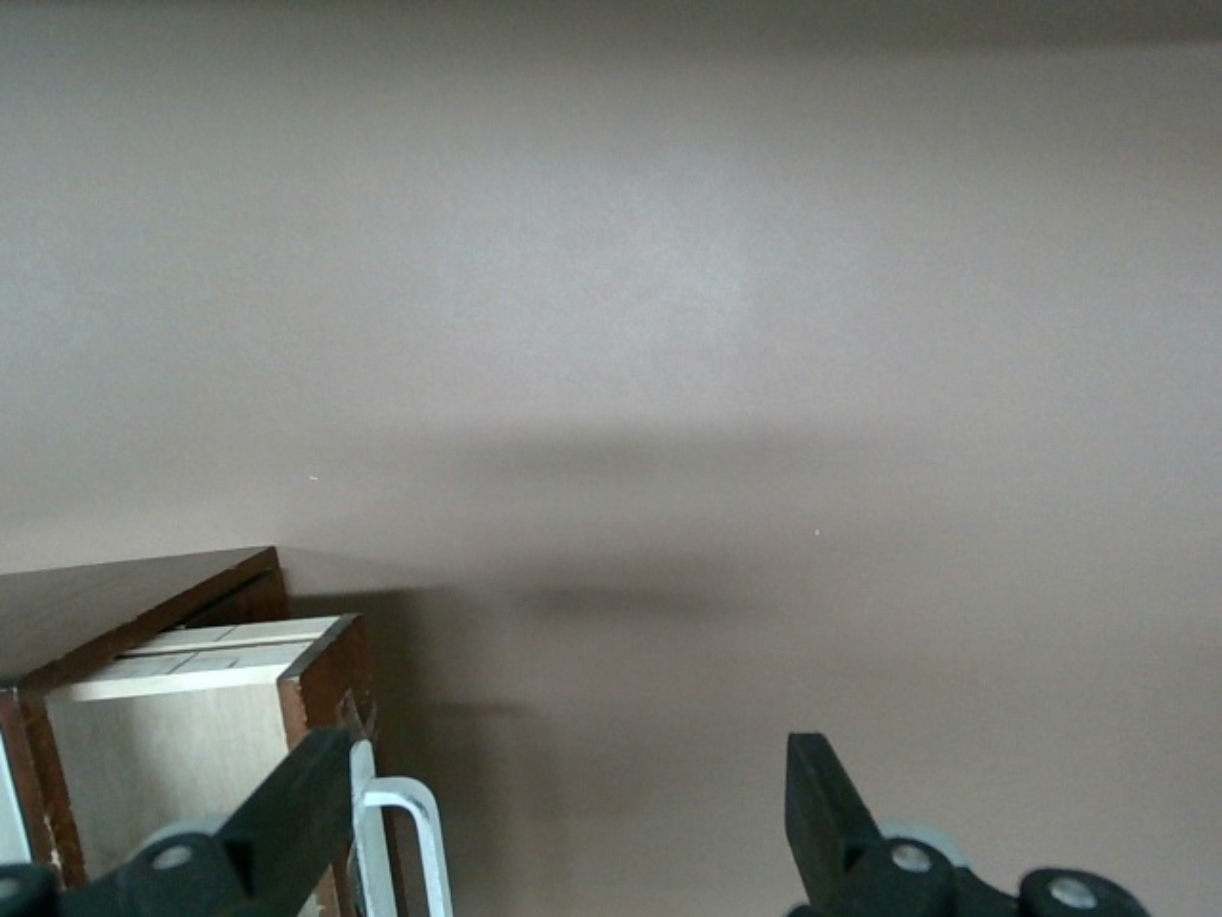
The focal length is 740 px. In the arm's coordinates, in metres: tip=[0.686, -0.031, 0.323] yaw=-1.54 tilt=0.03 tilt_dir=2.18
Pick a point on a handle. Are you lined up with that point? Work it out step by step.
Handle: at (424, 843)
Going straight down, the gripper lands at: (607, 460)
Error right in the picture ≈ -0.085 m
Error up in the picture ≈ -0.159 m
Picture right, in the arm's axes = (cos(yaw), sin(yaw)) = (cos(-1.54), sin(-1.54)) = (0.031, -1.000)
Picture up, in the arm's axes = (-sin(yaw), cos(yaw)) = (1.000, 0.031)
Move = error right × picture right + error up × picture up = -0.085 × (0.031, -1.000) + (-0.159) × (1.000, 0.031) = (-0.162, 0.080) m
Goal = tip + move = (0.686, -0.031) + (-0.162, 0.080) = (0.524, 0.049) m
Length of the move = √((-0.162)² + 0.080²) = 0.181 m
Lined up (within 0.02 m)? 0.181 ≥ 0.02, so no
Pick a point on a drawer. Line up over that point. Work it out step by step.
Drawer: at (172, 755)
Going straight down, the gripper lands at: (607, 460)
Error right in the picture ≈ -0.227 m
Error up in the picture ≈ -0.135 m
Picture right, in the arm's axes = (cos(yaw), sin(yaw)) = (cos(-1.54), sin(-1.54)) = (0.031, -1.000)
Picture up, in the arm's axes = (-sin(yaw), cos(yaw)) = (1.000, 0.031)
Move = error right × picture right + error up × picture up = -0.227 × (0.031, -1.000) + (-0.135) × (1.000, 0.031) = (-0.142, 0.223) m
Goal = tip + move = (0.686, -0.031) + (-0.142, 0.223) = (0.544, 0.192) m
Length of the move = √((-0.142)² + 0.223²) = 0.264 m
Lined up already (within 0.02 m)? 0.264 ≥ 0.02, so no
